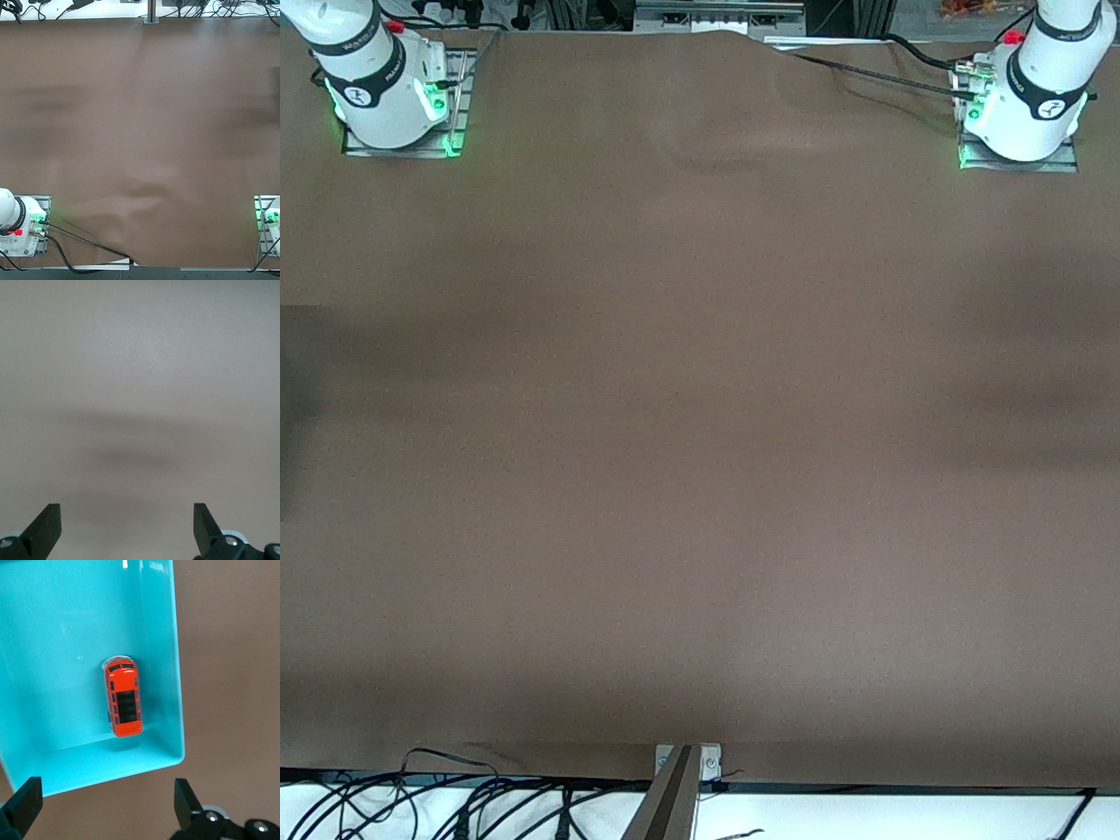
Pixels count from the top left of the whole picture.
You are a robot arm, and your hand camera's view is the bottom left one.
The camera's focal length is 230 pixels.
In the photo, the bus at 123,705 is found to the right of the gripper.
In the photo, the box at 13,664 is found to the left of the gripper.
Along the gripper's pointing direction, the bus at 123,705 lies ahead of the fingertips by 177mm.
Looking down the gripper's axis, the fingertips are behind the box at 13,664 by 186mm.
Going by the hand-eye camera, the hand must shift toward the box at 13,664 up.
